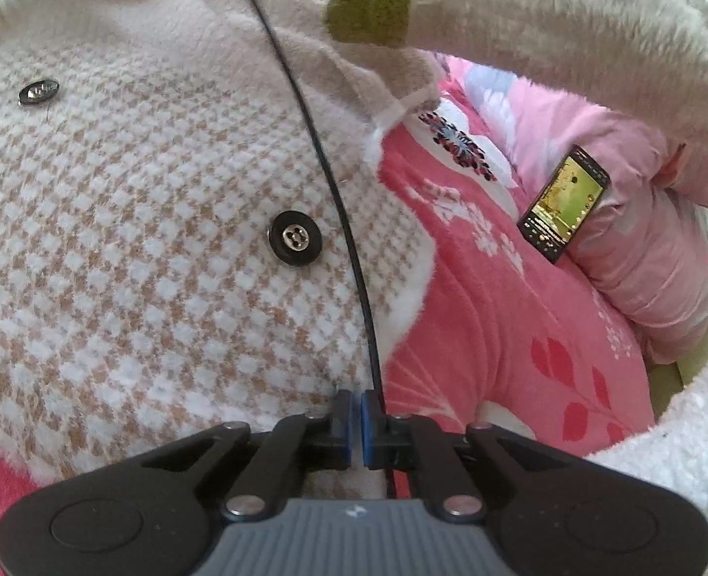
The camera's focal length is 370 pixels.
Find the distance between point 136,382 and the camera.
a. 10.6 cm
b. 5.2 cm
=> a. 10.6 cm
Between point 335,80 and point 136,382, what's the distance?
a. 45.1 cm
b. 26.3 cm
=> b. 26.3 cm
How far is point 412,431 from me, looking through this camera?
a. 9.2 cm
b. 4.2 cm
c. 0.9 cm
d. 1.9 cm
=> a. 9.2 cm
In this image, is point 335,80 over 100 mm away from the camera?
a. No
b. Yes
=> b. Yes
